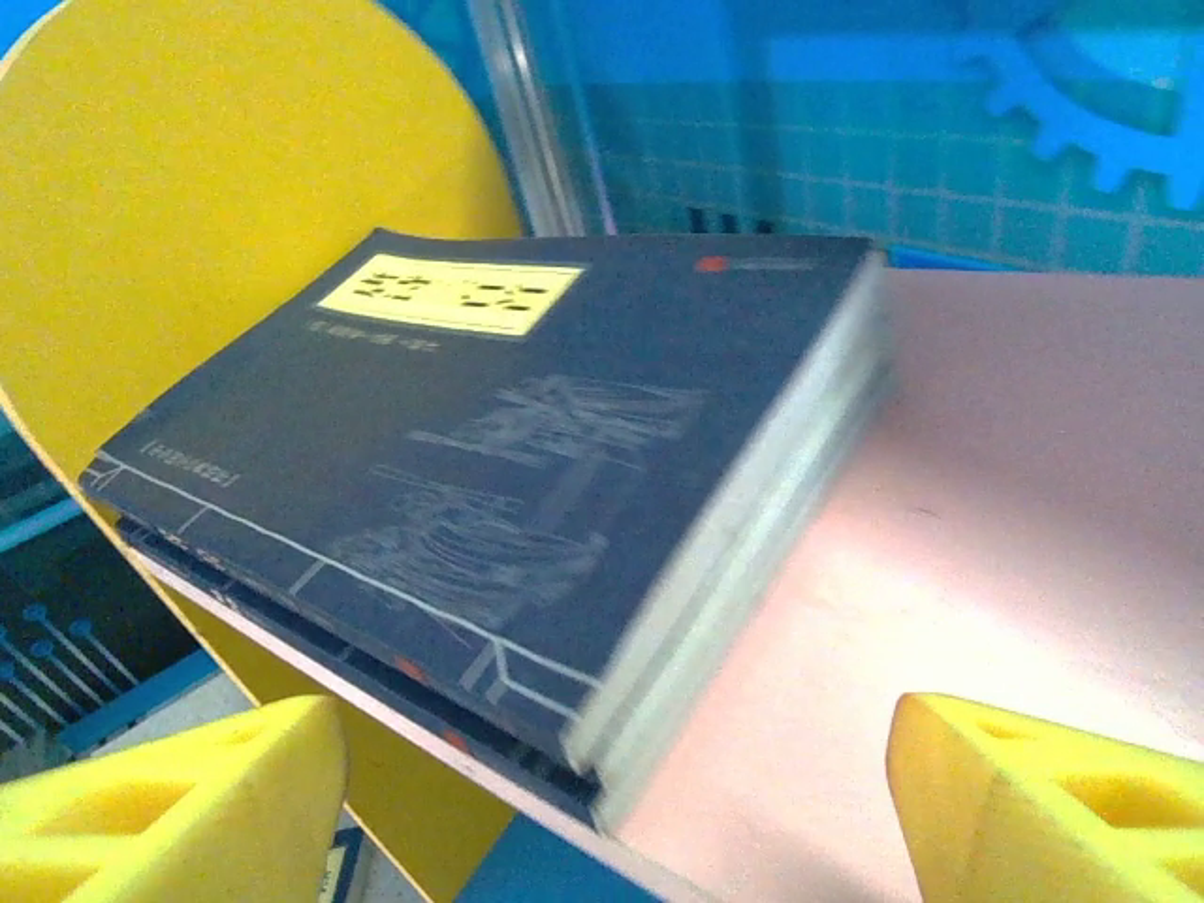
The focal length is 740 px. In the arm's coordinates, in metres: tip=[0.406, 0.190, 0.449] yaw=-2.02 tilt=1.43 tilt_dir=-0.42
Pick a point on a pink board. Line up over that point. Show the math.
Pink board: pixel (1035, 491)
Where the gripper would land: (654, 842)
Gap right in the picture ≈ 0.081 m
Gap up in the picture ≈ 0.060 m
Picture right, in the arm's axes = (cos(yaw), sin(yaw)) = (cos(-2.02), sin(-2.02)) = (-0.434, -0.901)
Picture up, in the arm's axes = (-sin(yaw), cos(yaw)) = (0.901, -0.434)
Move = gap right * picture right + gap up * picture up = 0.081 * (-0.434, -0.901) + 0.060 * (0.901, -0.434) = (0.019, -0.099) m
Goal = tip + move = (0.406, 0.190) + (0.019, -0.099) = (0.425, 0.091) m
Distance to move = sqrt(0.019^2 + (-0.099)^2) = 0.101 m
Lined up before the move (within 0.02 m)? 0.101 >= 0.02, so no
